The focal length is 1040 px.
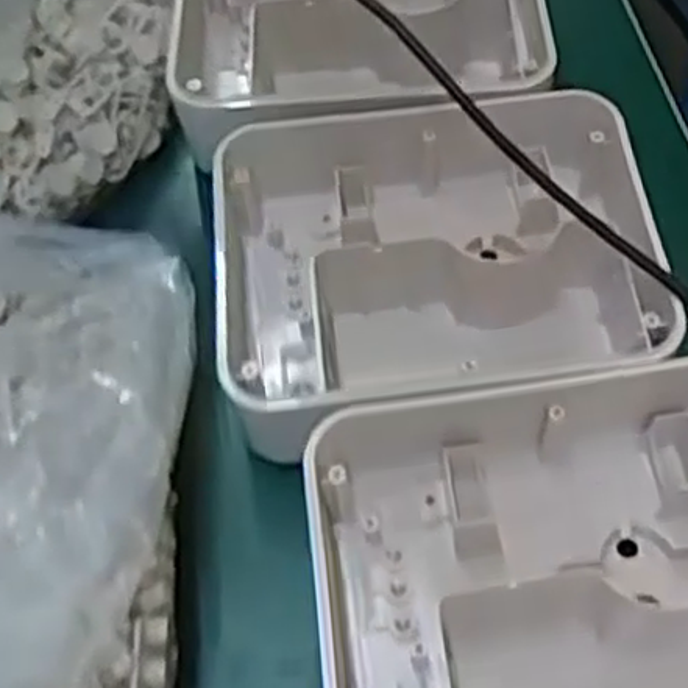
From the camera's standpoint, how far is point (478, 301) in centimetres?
32.8

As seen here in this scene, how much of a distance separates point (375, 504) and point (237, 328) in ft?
0.246

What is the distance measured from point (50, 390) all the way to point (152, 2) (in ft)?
0.545

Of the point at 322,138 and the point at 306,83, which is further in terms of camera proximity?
the point at 306,83

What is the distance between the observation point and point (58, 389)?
0.268 metres

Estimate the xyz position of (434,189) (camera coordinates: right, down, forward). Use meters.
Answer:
(0.030, -0.052, 0.347)

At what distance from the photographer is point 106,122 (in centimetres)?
34.6

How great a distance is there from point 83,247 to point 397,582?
130 millimetres

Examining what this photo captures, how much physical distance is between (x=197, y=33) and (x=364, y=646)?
0.230 meters

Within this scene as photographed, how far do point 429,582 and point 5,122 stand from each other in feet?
0.600

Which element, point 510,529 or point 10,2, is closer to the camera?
point 510,529

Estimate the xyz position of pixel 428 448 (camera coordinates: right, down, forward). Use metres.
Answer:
(0.024, 0.029, 0.303)

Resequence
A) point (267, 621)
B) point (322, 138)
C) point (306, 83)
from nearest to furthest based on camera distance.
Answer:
point (267, 621) < point (322, 138) < point (306, 83)

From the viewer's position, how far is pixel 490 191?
343 millimetres

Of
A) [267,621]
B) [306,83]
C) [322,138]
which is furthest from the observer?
[306,83]

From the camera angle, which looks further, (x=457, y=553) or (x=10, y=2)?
(x=10, y=2)

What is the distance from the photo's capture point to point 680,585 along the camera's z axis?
280mm

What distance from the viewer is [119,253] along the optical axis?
30.7 centimetres

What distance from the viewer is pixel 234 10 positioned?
1.273 feet

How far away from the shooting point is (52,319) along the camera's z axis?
29.4 cm

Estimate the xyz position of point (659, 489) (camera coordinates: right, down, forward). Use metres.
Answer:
(0.089, 0.041, 0.298)

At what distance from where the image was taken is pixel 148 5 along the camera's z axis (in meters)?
0.364

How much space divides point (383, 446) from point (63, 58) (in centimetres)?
16.3
